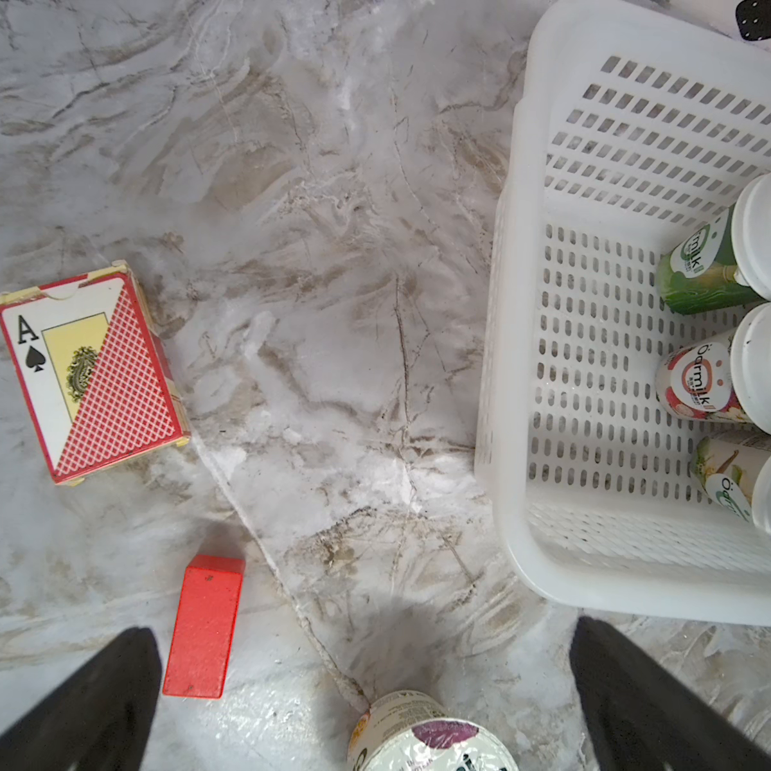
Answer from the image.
- the Chobani tub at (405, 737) lateral offset from the jaws: 17mm right
- the playing-card box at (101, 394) lateral offset from the jaws: 135mm left
- the basket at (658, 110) lateral offset from the jaws: 160mm right
- the small red block lateral offset from the jaws: 78mm left
- fingertip plane to the small red block: 85mm
